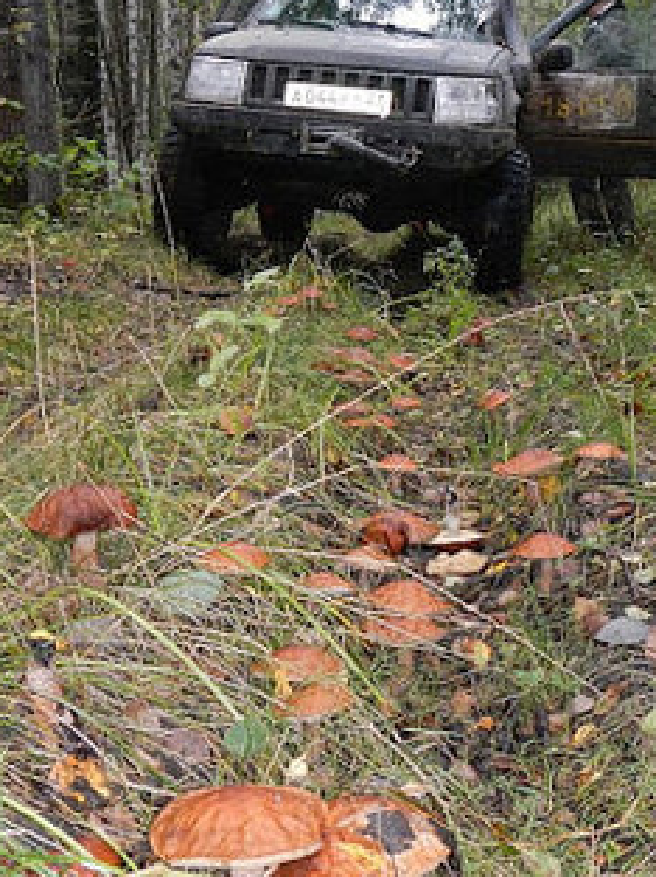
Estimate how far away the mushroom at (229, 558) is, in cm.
273.4
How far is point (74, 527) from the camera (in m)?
2.63
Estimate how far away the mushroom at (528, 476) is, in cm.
316.0
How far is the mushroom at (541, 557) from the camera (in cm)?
284.8
